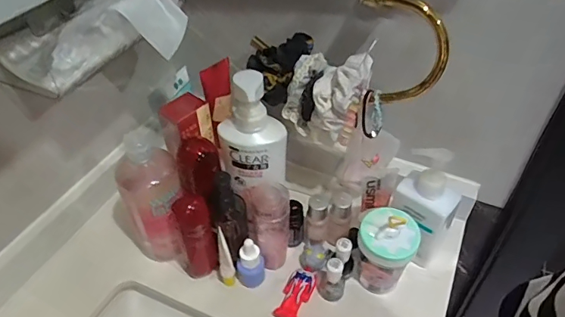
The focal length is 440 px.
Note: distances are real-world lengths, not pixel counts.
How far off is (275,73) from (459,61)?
0.231 m

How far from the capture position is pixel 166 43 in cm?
48.6

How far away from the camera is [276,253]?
0.559 m

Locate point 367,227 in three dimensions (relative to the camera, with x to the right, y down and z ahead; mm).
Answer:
(97, 79, 500)

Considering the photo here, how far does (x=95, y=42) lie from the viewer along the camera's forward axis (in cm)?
44.3

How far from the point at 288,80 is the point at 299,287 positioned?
24.8cm

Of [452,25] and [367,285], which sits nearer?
[452,25]

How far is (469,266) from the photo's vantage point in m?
0.719

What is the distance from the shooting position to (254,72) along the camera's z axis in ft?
1.542

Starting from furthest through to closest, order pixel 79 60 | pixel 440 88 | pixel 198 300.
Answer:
pixel 440 88 > pixel 198 300 > pixel 79 60

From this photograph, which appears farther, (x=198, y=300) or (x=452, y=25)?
(x=198, y=300)

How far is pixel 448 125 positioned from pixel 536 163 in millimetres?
133

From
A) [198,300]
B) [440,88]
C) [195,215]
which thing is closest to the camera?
[195,215]

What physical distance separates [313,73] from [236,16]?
0.542 feet

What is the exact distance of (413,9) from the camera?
17.13 inches

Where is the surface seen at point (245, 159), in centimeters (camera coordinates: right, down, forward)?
(-4.3, 0.1, 51.1)

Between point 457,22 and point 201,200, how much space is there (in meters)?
0.336

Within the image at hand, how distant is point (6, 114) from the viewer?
49.1cm

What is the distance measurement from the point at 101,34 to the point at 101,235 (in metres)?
0.285

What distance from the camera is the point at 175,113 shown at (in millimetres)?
524

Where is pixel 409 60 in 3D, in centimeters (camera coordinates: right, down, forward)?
(15.9, -12.2, 54.7)

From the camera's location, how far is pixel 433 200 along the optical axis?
0.506 m
